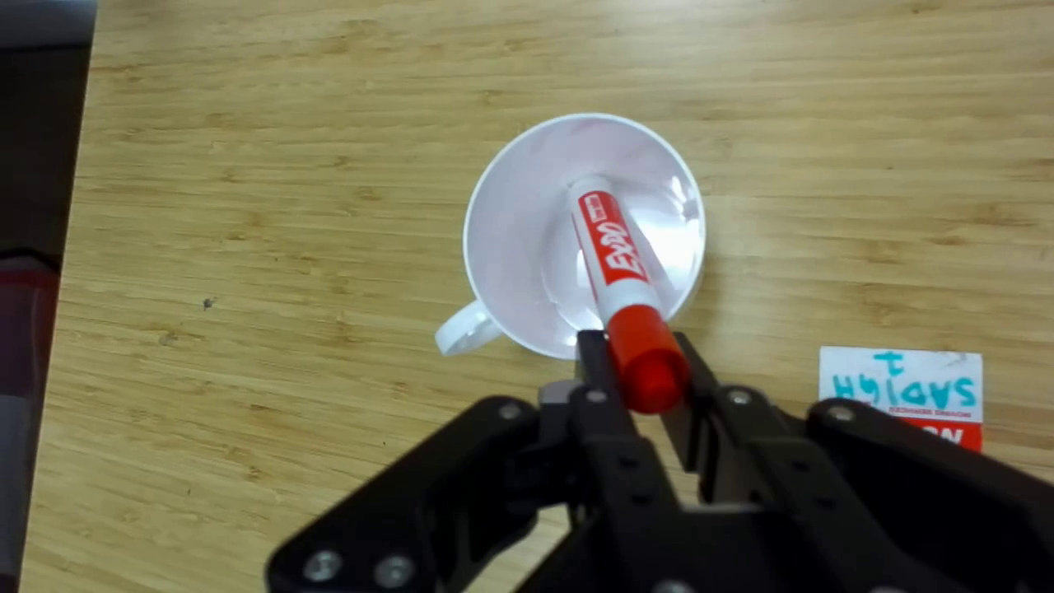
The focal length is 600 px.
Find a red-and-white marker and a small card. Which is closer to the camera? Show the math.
Red-and-white marker: pixel (613, 250), depth ≈ 18.6 cm
Small card: pixel (902, 384), depth ≈ 22.4 cm
Depths: 18.6 < 22.4
Answer: red-and-white marker
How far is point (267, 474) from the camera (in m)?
0.32
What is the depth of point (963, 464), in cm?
10.5
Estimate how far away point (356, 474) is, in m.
0.30
